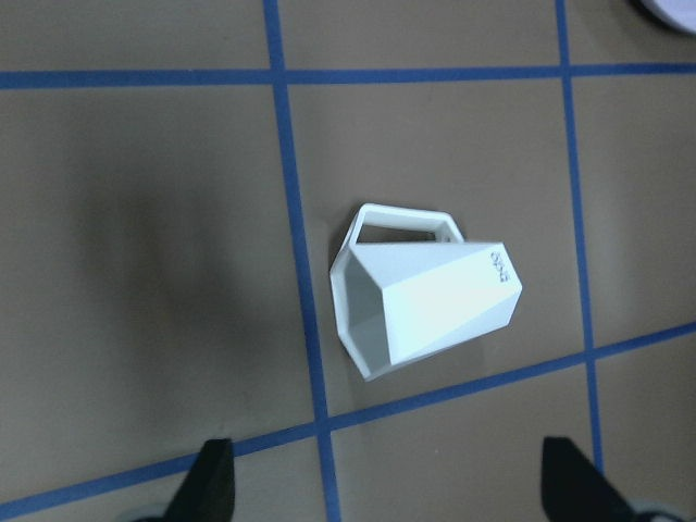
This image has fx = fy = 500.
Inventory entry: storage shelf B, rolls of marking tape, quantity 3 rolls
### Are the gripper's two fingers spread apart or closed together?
Spread apart

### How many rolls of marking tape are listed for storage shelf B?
The entry lists 3 rolls of marking tape.

### From where the camera is, is point [169, 216] the more distant one compared to point [556, 249]?
No

### So how far away from us is the point at [424, 299] in this picture (cm)? Digits only.
29.6

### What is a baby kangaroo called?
A joey

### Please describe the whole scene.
A white, angular object with flat faces and an opening sits on a plain grey-brown surface marked with a grid of lines. Part of another pale, rounded object shows in the top right corner. Two dark gripper fingers reach in from the bottom edge.

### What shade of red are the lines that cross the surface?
They are blue, not red.

